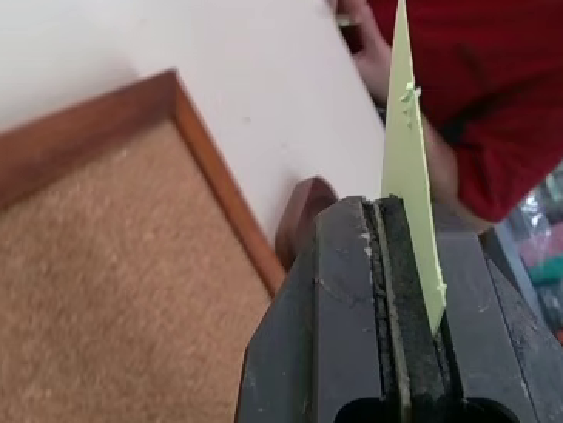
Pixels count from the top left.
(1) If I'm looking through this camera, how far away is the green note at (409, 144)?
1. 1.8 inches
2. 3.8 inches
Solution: 2
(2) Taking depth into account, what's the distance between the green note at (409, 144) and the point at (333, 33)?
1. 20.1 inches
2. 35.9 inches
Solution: 1
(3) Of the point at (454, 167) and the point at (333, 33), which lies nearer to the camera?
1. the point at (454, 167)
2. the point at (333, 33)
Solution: 2
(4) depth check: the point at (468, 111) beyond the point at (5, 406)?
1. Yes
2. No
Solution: 1
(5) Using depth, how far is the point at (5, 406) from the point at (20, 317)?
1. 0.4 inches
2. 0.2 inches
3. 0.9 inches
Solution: 3
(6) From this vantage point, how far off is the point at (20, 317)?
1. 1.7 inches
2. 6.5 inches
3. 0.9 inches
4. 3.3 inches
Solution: 2
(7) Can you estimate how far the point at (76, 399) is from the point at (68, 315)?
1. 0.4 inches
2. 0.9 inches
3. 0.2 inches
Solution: 2
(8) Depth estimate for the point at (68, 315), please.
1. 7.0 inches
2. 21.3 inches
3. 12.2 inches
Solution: 1
